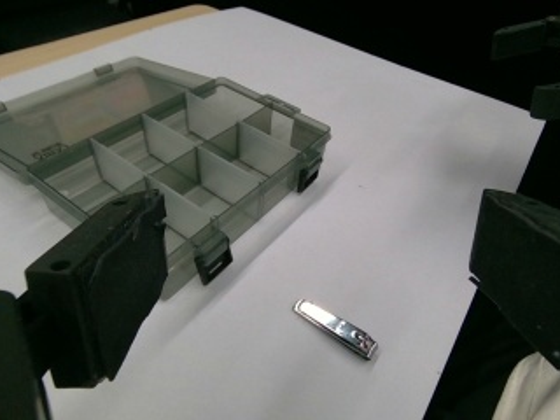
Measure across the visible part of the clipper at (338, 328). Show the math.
Physical size ≈ 5.8 cm
Edge pixels: (298, 301), (375, 353)
Size in pixels = sqrt((375 - 298)^2 + (353 - 301)^2) = 93 px
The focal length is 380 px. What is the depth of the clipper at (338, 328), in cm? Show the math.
Depth = focal length * physical size / size in pixels = 380 * 5.8 / 93 = 23.7 cm
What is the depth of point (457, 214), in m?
0.337
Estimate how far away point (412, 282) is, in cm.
27.9
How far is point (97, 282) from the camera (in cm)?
7.0
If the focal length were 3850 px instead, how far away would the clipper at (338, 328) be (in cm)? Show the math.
Depth = focal length * physical size / size in pixels = 3850 * 5.8 / 93 = 240.1 cm
